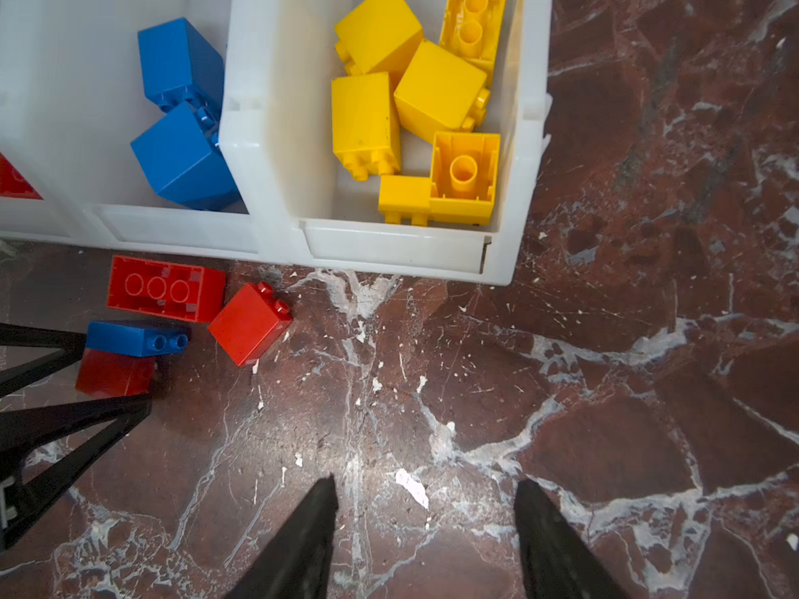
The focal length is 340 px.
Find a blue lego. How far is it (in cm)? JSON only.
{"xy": [129, 338], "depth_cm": 19.9}
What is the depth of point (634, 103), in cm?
19.5
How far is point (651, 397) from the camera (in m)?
0.189
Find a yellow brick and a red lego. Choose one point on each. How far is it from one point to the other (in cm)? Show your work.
Yellow brick: pixel (441, 96), depth ≈ 17.4 cm
Red lego: pixel (251, 321), depth ≈ 20.6 cm
Gap across the image ≈ 15.8 cm
Depth gap = 20.6 - 17.4 = 3.2 cm
Distance = sqrt(gap across the image^2 + depth gap^2) = sqrt(15.8^2 + 3.2^2) = 16.1 cm
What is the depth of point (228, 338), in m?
0.207
